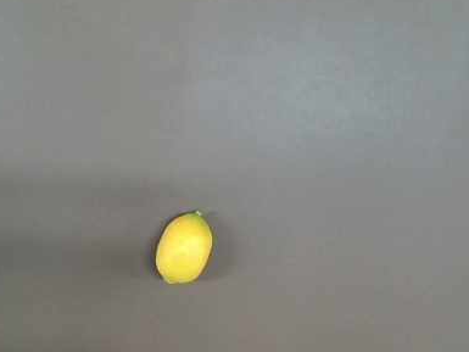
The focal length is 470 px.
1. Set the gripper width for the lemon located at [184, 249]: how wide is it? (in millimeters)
Around 59 millimeters
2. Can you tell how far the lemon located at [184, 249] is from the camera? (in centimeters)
Around 54.8 centimeters
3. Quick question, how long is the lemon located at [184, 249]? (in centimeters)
Around 9.1 centimeters
